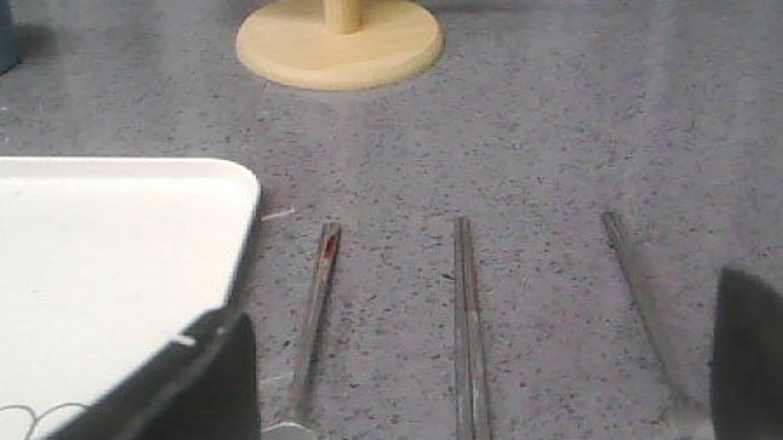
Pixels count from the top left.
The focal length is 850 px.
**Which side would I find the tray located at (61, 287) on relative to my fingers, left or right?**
left

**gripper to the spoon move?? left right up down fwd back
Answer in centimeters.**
right: 7.7, then down: 15.4, then forward: 21.3

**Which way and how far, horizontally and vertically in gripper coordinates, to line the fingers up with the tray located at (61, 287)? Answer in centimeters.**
left: 19.4, then down: 13.7

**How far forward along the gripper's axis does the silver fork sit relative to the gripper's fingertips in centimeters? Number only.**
19.7

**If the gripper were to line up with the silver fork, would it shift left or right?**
left

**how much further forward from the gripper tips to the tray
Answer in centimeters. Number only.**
24.7

